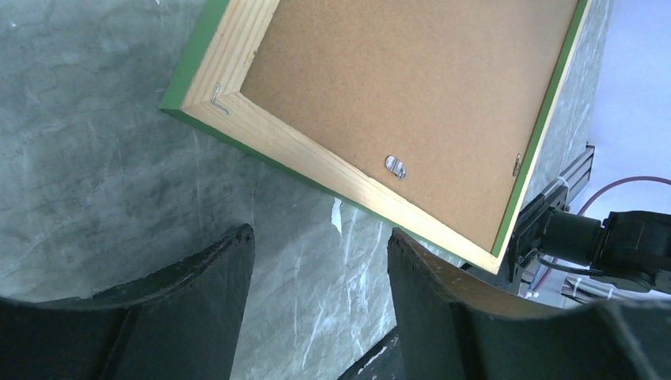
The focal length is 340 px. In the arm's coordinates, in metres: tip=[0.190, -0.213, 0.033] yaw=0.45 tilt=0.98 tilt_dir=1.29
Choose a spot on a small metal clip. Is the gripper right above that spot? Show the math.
Small metal clip: at (392, 164)
Going straight down, the gripper lands at: (287, 220)
Offset right in the image ≈ 0.065 m
Offset up in the image ≈ 0.023 m
Image right, in the arm's axes = (cos(yaw), sin(yaw)) = (cos(0.45), sin(0.45)) = (0.900, 0.435)
Image up, in the arm's axes = (-sin(yaw), cos(yaw)) = (-0.435, 0.900)
Move = offset right × image right + offset up × image up = 0.065 × (0.900, 0.435) + 0.023 × (-0.435, 0.900) = (0.048, 0.049) m
Target = tip + move = (0.190, -0.213) + (0.048, 0.049) = (0.238, -0.164) m
Distance to move = √(0.048² + 0.049²) = 0.069 m
Lined up (within 0.02 m)? 0.069 ≥ 0.02, so no
